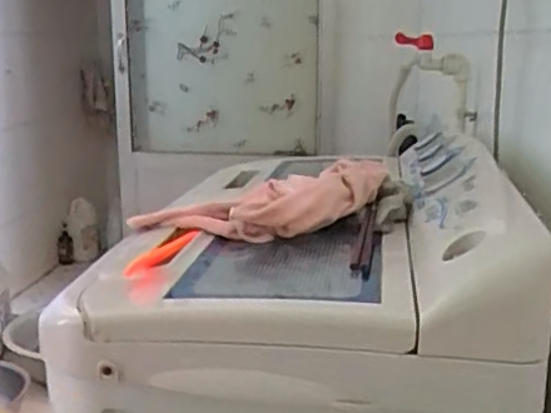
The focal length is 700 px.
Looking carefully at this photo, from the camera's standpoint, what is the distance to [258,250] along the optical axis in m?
0.74

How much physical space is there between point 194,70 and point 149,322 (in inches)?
66.57

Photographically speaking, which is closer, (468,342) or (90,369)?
(468,342)

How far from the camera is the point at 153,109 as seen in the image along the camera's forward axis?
2.41 meters

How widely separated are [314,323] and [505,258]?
157mm

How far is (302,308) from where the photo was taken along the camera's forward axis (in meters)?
0.56

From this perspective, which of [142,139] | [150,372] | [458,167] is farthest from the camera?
[142,139]

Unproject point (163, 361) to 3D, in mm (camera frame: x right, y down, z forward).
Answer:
(-93, 129, 577)

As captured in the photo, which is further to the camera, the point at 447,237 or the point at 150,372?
the point at 447,237

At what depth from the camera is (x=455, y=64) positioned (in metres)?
1.14

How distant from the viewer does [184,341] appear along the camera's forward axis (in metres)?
0.57

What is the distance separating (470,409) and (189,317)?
0.764 feet

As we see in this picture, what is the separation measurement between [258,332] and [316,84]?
5.560 feet

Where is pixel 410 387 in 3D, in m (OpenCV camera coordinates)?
(0.105, 0.141, 0.545)

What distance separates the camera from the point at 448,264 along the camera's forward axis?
602 mm

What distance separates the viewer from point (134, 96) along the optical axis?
251.5 cm

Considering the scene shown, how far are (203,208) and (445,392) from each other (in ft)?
1.19

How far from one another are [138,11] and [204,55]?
35.6cm

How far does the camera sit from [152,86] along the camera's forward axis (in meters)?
2.36

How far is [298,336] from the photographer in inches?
21.68

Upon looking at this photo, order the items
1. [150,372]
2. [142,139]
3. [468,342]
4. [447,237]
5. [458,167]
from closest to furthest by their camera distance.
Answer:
[468,342] → [150,372] → [447,237] → [458,167] → [142,139]

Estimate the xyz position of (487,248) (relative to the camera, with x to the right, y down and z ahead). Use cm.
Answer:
(17.5, 3.5, 57.8)
